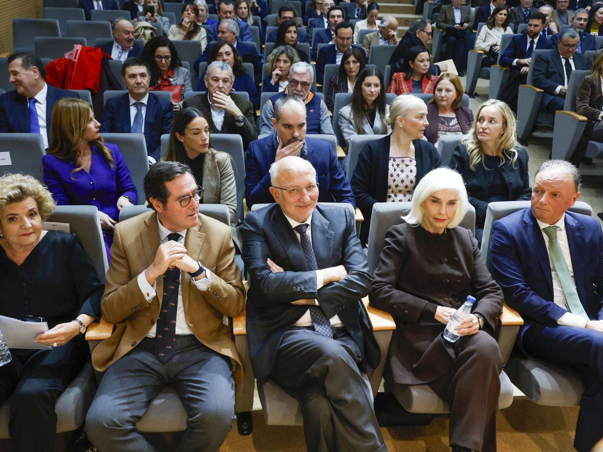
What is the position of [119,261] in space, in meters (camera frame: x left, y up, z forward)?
(0.67, -0.13, 2.01)

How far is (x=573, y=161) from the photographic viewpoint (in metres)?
4.52

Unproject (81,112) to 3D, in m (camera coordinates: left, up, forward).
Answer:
(1.04, 0.54, 2.57)

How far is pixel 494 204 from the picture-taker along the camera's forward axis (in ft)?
8.00

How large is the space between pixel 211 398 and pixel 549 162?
1.70m

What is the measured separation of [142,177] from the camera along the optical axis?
9.84ft

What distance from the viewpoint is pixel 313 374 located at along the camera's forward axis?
187 centimetres

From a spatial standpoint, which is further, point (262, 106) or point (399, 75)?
point (399, 75)

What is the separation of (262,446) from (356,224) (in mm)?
1171

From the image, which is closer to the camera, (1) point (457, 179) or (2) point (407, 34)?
(1) point (457, 179)

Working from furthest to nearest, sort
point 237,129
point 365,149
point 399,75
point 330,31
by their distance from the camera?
point 330,31 → point 399,75 → point 237,129 → point 365,149

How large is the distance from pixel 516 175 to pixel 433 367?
4.64 feet

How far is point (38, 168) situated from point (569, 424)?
111 inches

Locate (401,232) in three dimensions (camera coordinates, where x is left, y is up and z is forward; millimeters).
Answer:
(-400, -26, 2208)

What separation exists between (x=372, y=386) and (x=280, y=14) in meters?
5.36

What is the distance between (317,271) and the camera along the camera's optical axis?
6.73ft

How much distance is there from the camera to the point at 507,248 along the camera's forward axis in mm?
2282

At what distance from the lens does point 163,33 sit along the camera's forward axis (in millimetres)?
6009

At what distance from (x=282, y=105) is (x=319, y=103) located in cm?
111

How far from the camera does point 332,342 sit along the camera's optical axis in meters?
1.95

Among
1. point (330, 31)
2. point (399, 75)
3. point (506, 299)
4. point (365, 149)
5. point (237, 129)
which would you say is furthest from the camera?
point (330, 31)

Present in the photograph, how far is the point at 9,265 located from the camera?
199 centimetres
